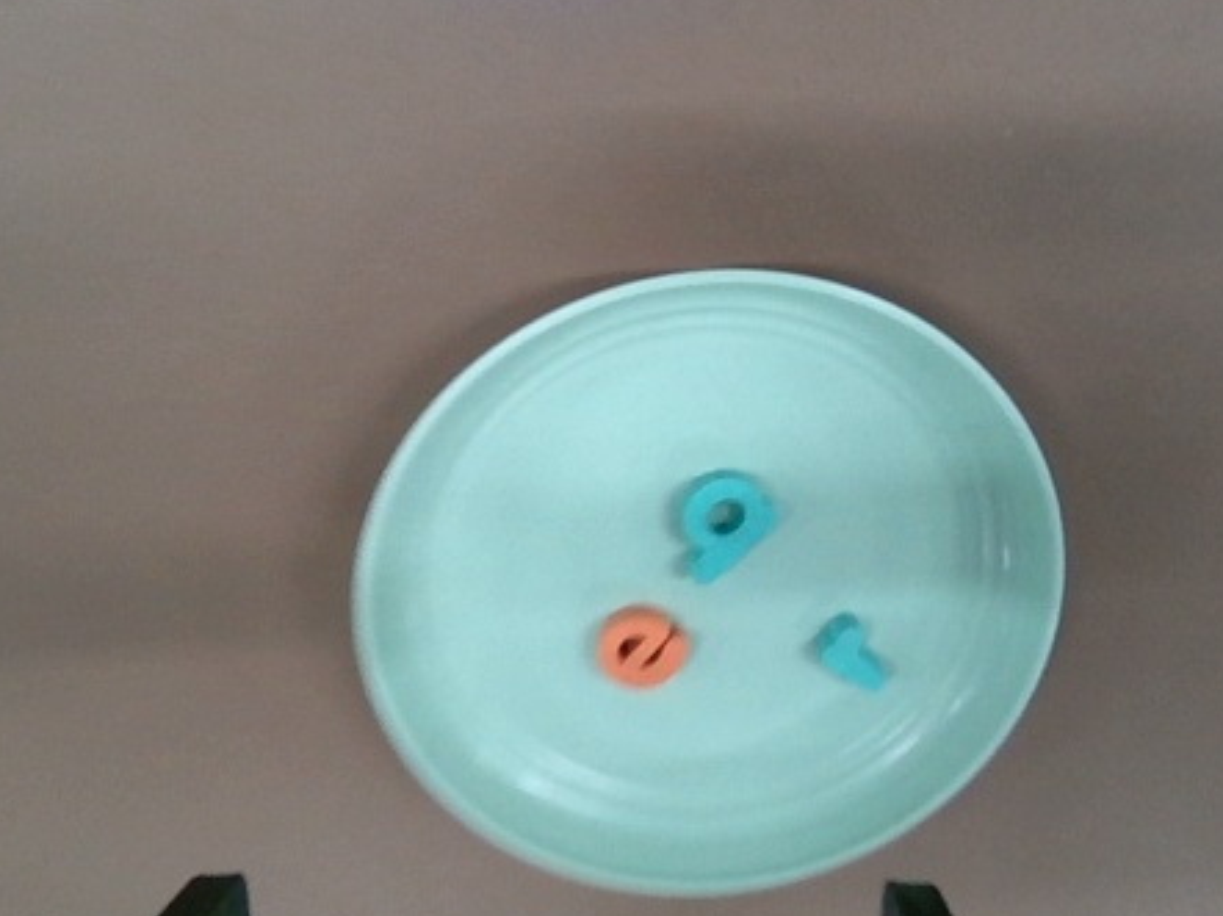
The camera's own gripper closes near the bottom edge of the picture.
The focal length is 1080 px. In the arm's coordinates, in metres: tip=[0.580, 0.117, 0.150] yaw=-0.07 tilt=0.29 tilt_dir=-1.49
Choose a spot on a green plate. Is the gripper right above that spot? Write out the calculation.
Green plate: pixel (477, 731)
Where the gripper would land: (577, 514)
Error right in the image ≈ -0.032 m
Error up in the image ≈ -0.069 m
Image right, in the arm's axes = (cos(yaw), sin(yaw)) = (cos(-0.07), sin(-0.07)) = (0.998, -0.070)
Image up, in the arm's axes = (-sin(yaw), cos(yaw)) = (0.070, 0.998)
Move = error right × image right + error up × image up = -0.032 × (0.998, -0.070) + (-0.069) × (0.070, 0.998) = (-0.037, -0.067) m
New position = tip + move = (0.580, 0.117) + (-0.037, -0.067) = (0.543, 0.050) m
Length of the move = √((-0.037)² + (-0.067)²) = 0.077 m
Lined up (within 0.02 m)? 0.077 ≥ 0.02, so no
